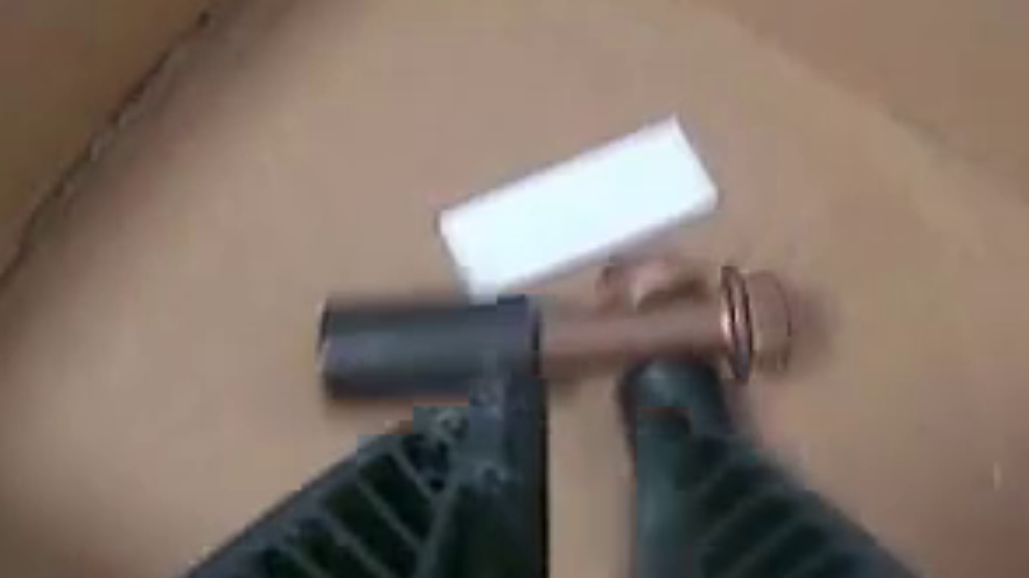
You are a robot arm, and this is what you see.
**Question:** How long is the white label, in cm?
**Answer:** 5.1 centimetres

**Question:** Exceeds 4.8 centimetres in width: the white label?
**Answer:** No

